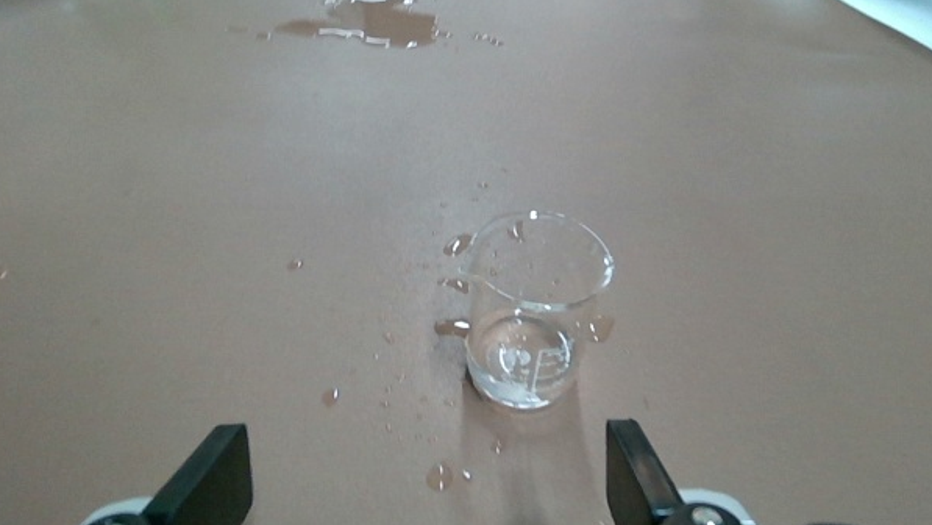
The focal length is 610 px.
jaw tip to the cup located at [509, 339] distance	0.084m
